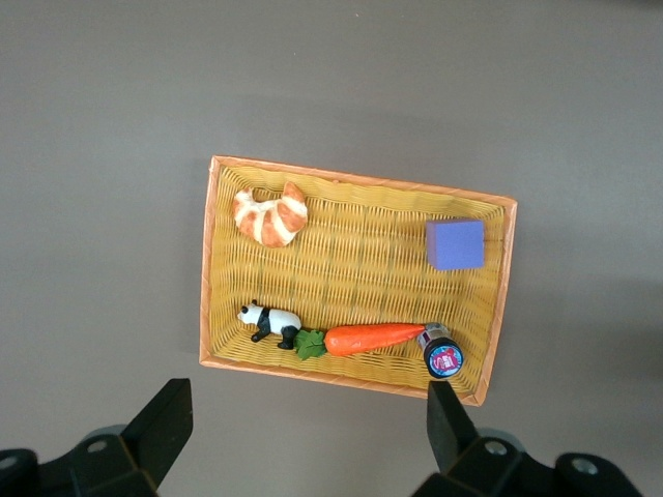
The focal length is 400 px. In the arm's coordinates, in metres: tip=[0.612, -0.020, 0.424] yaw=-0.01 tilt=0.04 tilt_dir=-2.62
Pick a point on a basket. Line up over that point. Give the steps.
Basket: at (355, 268)
Going straight down, the gripper lands at: (337, 264)
Gap right in the picture: about 0.027 m
Gap up in the picture: about -0.006 m
Picture right, in the arm's axes = (cos(yaw), sin(yaw)) = (cos(-0.01), sin(-0.01)) = (1.000, -0.010)
Picture up, in the arm's axes = (-sin(yaw), cos(yaw)) = (0.010, 1.000)
Move = gap right * picture right + gap up * picture up = 0.027 * (1.000, -0.010) + (-0.006) * (0.010, 1.000) = (0.027, -0.006) m
Target = tip + move = (0.612, -0.020) + (0.027, -0.006) = (0.639, -0.026) m
Distance to move = sqrt(0.027^2 + (-0.006)^2) = 0.028 m
Lined up already (within 0.02 m)? 0.028 >= 0.02, so no
